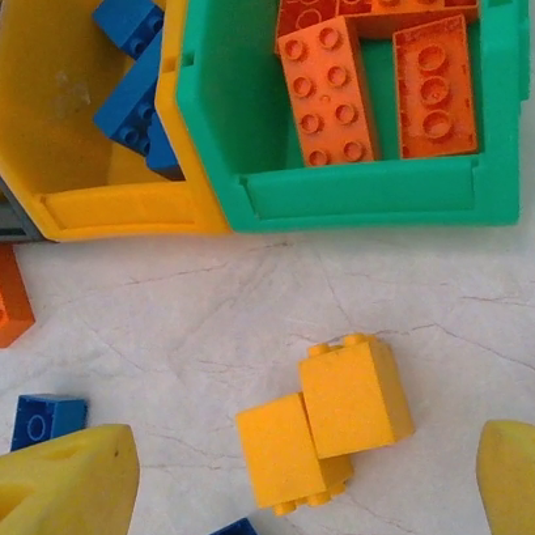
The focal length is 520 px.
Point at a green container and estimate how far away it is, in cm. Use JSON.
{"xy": [234, 106], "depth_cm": 21.7}
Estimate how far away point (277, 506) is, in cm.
20.2
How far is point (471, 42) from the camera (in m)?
0.226
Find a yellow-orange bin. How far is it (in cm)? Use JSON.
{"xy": [20, 117], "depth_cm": 25.9}
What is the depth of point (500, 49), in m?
0.150
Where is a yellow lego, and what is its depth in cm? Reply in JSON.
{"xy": [291, 476], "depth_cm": 20.1}
